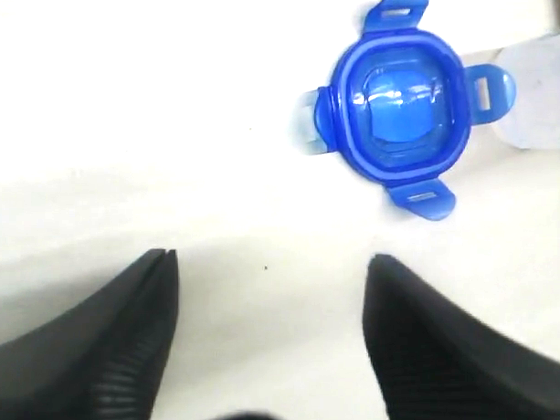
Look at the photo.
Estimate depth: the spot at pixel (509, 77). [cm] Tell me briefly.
Looks like 24.7 cm.

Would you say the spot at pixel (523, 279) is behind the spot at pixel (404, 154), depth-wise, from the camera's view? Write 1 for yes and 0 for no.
1

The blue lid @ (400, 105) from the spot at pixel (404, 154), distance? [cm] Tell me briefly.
About 2.7 cm apart.

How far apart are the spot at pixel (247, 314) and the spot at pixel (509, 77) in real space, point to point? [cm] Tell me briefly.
Roughly 19.1 cm in a straight line.

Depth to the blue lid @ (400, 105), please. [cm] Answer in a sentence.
It's about 24.6 cm away.

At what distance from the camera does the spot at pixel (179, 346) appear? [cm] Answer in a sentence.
It's roughly 22.0 cm from the lens.

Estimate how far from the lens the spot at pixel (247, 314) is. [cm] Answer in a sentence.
It's about 23.0 cm away.

